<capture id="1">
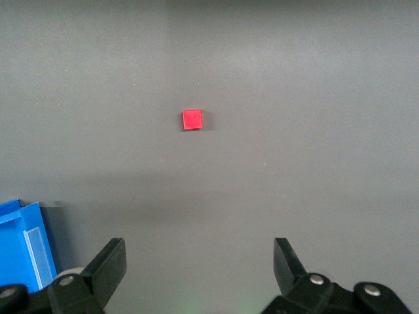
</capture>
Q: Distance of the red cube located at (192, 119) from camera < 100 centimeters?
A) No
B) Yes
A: B
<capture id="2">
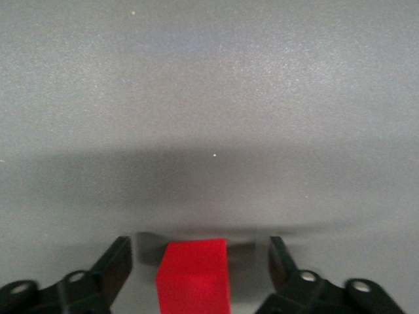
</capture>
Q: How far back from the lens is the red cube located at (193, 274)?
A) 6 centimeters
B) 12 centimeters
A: B
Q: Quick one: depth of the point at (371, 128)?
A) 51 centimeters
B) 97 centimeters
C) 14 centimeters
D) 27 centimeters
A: C
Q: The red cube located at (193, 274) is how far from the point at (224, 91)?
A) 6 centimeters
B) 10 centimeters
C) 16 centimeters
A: B
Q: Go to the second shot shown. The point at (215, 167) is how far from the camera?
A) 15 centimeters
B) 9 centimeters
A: A
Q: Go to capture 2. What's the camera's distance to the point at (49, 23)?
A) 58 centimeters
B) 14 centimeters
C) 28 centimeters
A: B
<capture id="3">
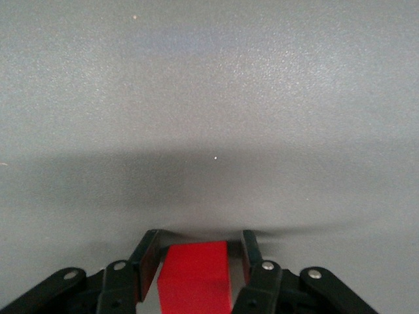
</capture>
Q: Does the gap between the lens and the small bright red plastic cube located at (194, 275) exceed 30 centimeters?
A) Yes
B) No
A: B
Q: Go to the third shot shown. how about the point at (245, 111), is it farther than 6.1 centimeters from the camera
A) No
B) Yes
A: B
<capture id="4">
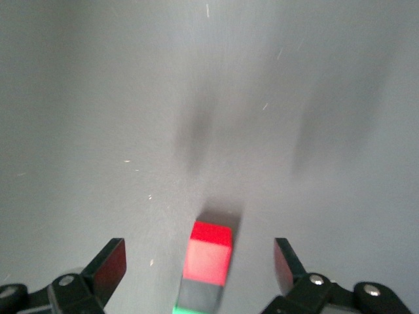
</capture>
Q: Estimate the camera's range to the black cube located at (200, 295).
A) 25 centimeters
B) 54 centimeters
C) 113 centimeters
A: A
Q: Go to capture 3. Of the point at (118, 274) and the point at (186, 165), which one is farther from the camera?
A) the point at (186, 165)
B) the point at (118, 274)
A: A
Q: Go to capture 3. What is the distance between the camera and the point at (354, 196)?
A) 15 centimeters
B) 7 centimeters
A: A
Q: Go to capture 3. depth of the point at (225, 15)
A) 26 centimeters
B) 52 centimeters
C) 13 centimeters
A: C
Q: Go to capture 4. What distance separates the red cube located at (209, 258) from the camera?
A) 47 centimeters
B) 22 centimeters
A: B
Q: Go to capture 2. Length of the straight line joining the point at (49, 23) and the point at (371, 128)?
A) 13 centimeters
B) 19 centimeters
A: B
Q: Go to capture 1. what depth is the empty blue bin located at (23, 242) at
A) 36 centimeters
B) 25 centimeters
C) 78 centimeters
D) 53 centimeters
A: D
